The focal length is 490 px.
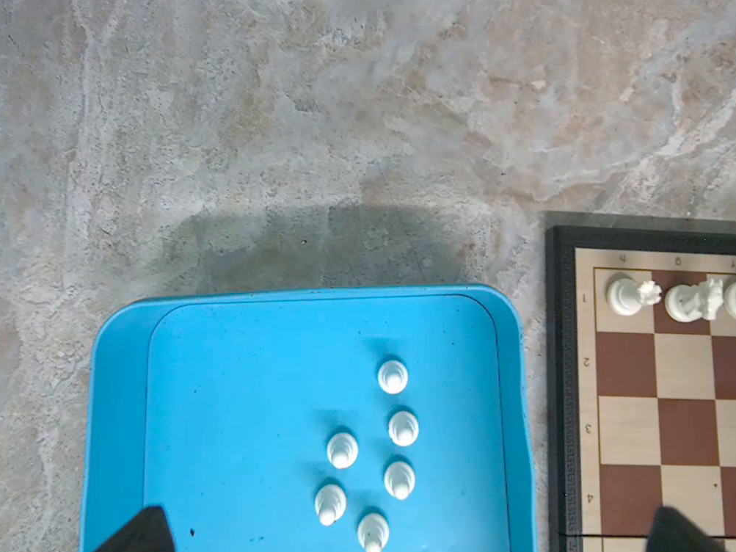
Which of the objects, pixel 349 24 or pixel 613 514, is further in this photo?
pixel 349 24

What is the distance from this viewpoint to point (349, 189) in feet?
0.923

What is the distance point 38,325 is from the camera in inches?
10.97

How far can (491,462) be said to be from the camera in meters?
0.261

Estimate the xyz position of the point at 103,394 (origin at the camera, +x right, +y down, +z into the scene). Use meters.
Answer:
(-0.110, 0.046, 0.223)

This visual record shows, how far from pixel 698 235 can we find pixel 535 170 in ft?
0.313

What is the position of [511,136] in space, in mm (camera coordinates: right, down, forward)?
(86, -77, 282)

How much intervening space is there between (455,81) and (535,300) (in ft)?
0.422

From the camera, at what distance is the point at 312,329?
0.271 meters

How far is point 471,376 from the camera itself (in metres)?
0.266

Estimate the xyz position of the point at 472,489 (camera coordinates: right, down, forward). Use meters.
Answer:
(0.055, 0.103, 0.260)

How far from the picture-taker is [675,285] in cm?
25.4

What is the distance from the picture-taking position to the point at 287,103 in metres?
0.288

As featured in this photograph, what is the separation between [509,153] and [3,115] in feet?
0.941

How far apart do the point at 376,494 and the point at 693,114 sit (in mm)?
275

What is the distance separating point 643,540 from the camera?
24.2 cm

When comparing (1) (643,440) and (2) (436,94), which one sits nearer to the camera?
(1) (643,440)

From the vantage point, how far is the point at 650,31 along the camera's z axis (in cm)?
28.6

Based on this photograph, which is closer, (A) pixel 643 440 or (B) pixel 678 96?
(A) pixel 643 440

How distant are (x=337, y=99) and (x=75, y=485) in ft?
0.767

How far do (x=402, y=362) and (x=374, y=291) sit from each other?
67mm
